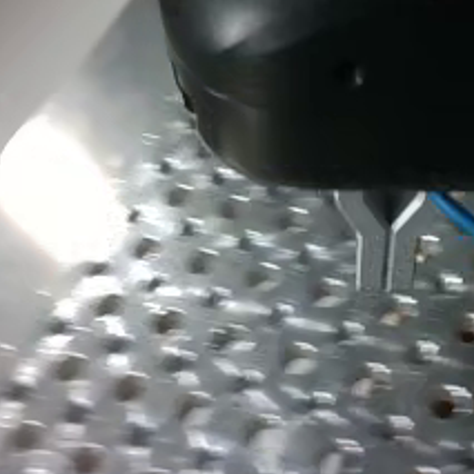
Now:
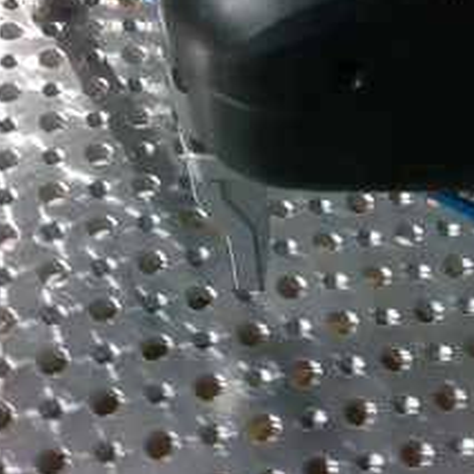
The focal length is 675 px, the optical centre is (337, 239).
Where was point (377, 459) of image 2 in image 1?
out of view
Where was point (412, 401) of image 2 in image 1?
out of view
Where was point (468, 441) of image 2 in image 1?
out of view
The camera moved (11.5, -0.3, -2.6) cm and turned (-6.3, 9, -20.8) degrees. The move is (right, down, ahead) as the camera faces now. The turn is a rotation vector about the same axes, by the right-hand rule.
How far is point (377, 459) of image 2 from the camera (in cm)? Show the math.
Match in image 1: out of view, so can't triangulate
Depth: about 19.5 cm
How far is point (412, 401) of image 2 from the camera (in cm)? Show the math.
Match in image 1: out of view, so can't triangulate
Depth: about 20.4 cm
